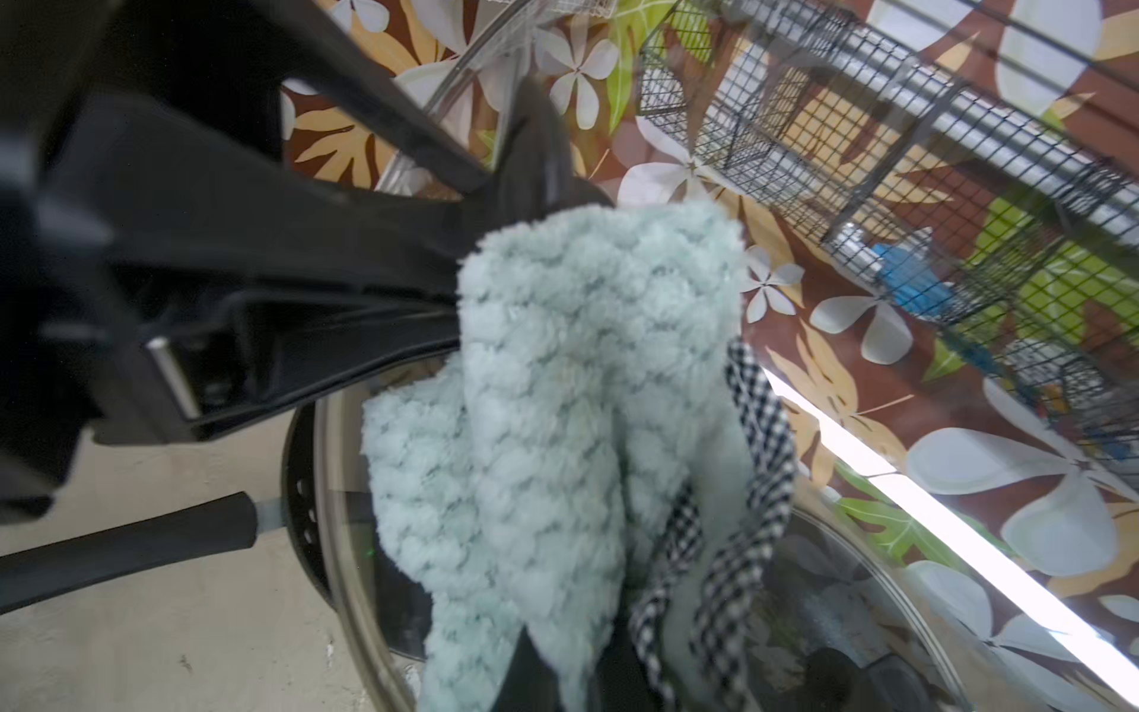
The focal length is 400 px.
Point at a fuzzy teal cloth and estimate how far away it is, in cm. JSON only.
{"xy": [535, 455], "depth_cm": 6.8}
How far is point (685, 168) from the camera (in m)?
0.548
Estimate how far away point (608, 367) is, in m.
0.075
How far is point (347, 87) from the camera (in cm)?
8.4
